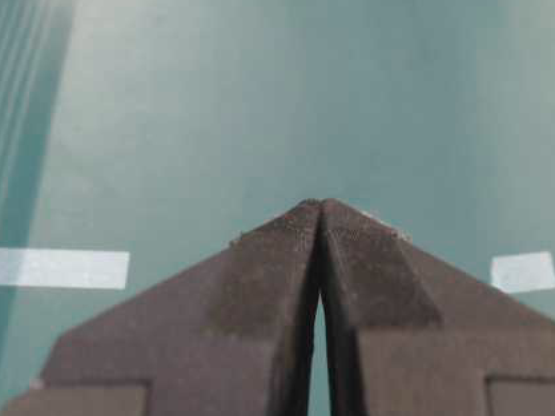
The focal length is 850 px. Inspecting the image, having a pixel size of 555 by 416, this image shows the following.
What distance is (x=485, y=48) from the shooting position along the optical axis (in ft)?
1.37

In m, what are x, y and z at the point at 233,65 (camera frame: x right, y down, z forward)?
(-0.021, -0.068, 0.401)

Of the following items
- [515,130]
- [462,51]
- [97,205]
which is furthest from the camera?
[462,51]

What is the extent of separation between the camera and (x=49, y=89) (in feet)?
1.26

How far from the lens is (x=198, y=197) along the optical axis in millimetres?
347

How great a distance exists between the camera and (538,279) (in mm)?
325

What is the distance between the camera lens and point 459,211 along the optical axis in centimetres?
34.6

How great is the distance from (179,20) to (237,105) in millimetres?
69

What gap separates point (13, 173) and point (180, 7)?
131mm

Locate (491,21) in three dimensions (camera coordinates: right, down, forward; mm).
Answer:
(110, -96, 431)

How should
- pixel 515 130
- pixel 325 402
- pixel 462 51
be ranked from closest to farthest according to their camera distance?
pixel 325 402 → pixel 515 130 → pixel 462 51

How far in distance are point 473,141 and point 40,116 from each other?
19.1cm

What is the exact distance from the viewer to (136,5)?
428 mm

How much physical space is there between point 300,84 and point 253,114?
3.0cm

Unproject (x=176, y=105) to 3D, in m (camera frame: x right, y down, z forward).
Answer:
(-0.046, -0.046, 0.382)

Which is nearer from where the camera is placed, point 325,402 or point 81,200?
point 325,402

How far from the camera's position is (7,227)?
33.2cm

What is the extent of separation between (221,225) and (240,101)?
7.3cm

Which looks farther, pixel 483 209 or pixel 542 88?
pixel 542 88

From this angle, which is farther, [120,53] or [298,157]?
[120,53]

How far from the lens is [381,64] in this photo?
1.330 ft

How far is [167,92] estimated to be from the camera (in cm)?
38.7

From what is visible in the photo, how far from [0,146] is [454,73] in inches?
8.27
